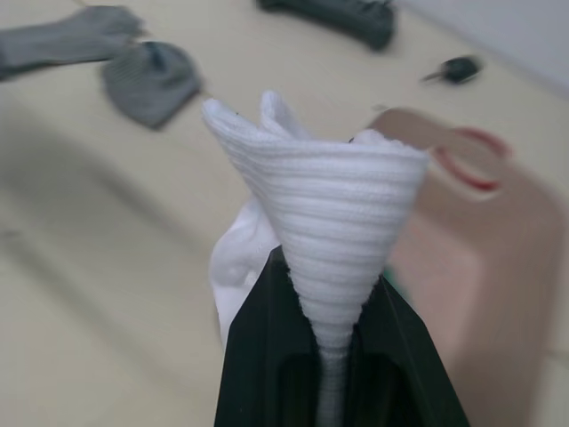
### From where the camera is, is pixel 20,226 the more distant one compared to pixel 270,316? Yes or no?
yes

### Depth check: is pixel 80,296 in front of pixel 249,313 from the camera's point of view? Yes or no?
no

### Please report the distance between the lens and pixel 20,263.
About 10.0 in from the camera.

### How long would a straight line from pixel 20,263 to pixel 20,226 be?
That's roughly 1.3 in.

